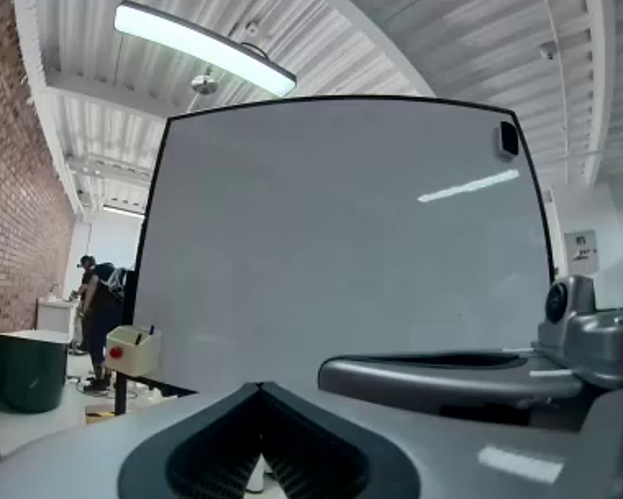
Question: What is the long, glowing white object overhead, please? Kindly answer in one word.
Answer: Light

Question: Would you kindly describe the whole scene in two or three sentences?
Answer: The photo shows an indoor workspace with a corrugated ceiling and a brick wall on the left, seen through a wide-angle lens. A large blank whiteboard fills the middle, with black gripper fingers and grey equipment in front of it. At the left, a person in dark clothes stands in the background, beyond a dark green container.

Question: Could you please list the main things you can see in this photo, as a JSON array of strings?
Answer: ["whiteboard", "ceiling light", "brick wall", "person", "dark green container", "cream box with a red button", "black gripper fingers", "grey robotic equipment", "corrugated ceiling"]

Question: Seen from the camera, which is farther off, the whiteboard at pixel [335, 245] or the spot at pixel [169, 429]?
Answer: Probably the whiteboard at pixel [335, 245].

